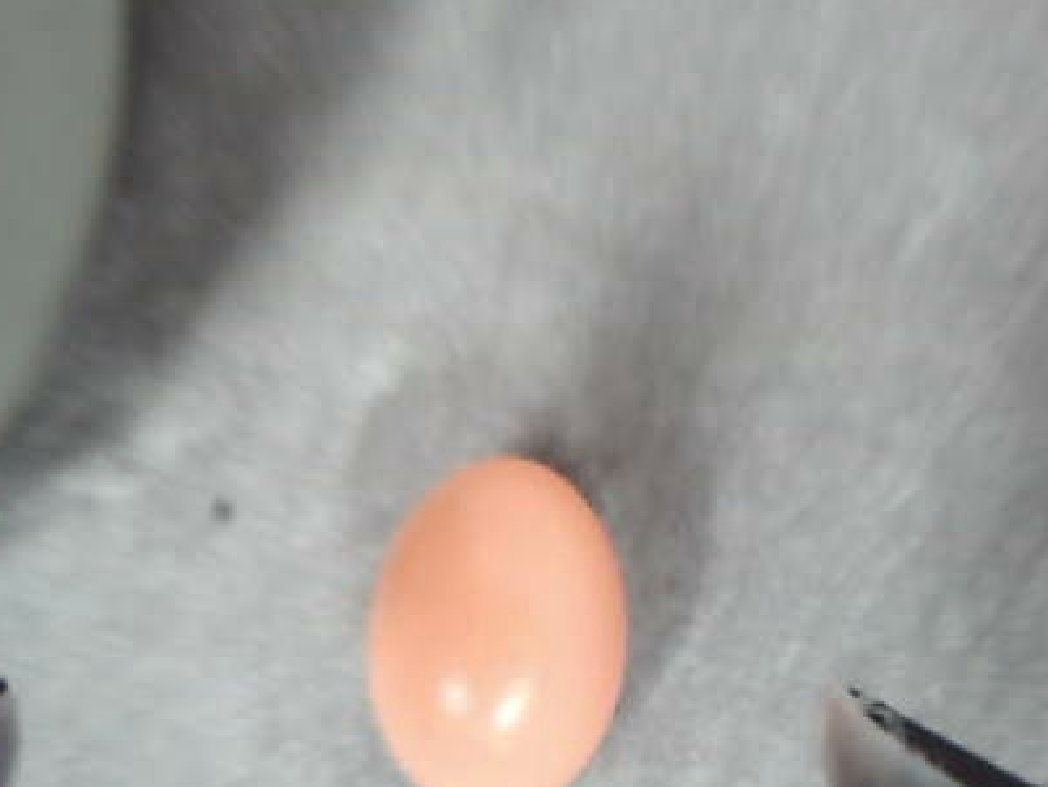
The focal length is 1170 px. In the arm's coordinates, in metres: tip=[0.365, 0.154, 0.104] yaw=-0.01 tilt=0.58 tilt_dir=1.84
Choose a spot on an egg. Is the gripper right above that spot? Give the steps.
Egg: pixel (499, 637)
Going straight down, the gripper lands at: (497, 711)
Offset right in the picture ≈ 0.000 m
Offset up in the picture ≈ 0.011 m
Picture right, in the arm's axes = (cos(yaw), sin(yaw)) = (cos(-0.01), sin(-0.01)) = (1.000, -0.010)
Picture up, in the arm's axes = (-sin(yaw), cos(yaw)) = (0.010, 1.000)
Move = offset right × picture right + offset up × picture up = 0.000 × (1.000, -0.010) + 0.011 × (0.010, 1.000) = (0.000, 0.011) m
New position = tip + move = (0.365, 0.154) + (0.000, 0.011) = (0.365, 0.165) m
Distance to move = √(0.000² + 0.011²) = 0.011 m
Lined up (within 0.02 m)? 0.011 < 0.02, so yes
